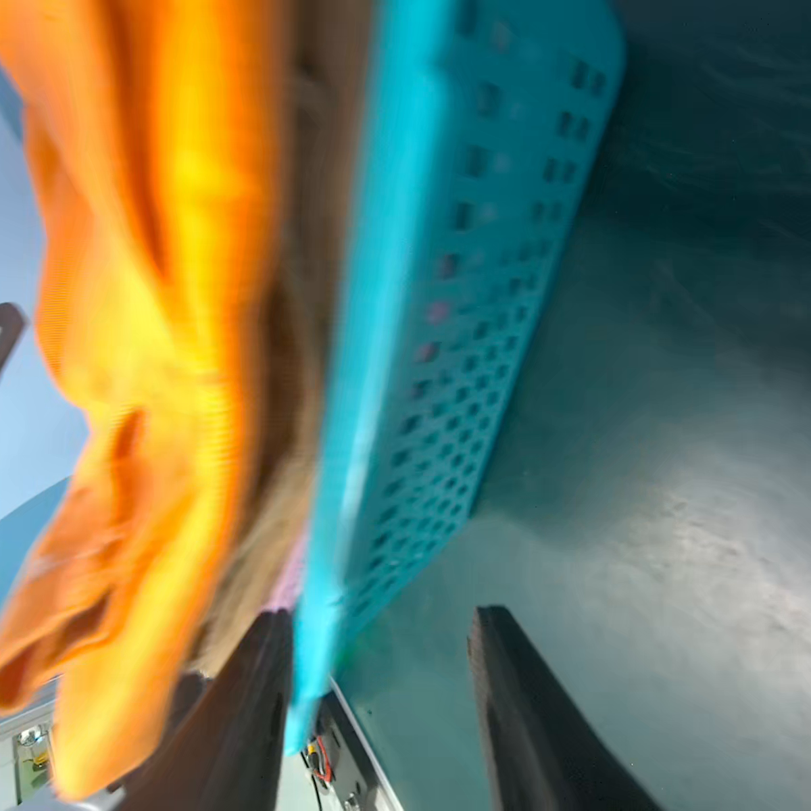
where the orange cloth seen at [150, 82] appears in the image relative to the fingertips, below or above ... above
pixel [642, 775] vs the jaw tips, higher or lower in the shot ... lower
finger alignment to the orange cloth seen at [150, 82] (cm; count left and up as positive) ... (4, 10)
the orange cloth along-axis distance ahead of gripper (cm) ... 2
